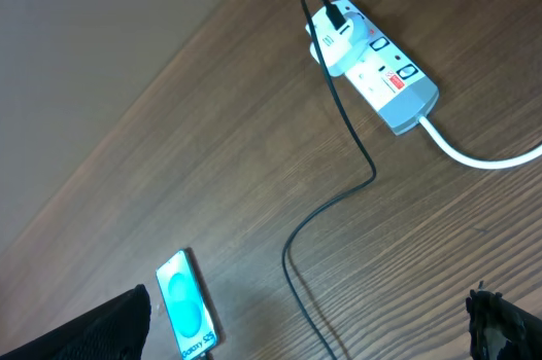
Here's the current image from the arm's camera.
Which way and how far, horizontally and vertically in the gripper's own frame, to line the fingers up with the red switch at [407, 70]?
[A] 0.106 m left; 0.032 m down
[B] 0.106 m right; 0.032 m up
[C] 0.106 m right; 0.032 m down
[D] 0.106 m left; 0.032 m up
[B]

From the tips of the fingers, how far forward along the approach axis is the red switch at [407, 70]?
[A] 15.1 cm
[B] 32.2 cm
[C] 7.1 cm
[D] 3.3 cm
[B]

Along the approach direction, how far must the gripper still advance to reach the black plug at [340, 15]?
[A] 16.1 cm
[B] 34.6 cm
[B]

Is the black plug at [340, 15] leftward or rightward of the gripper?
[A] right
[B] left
[A]

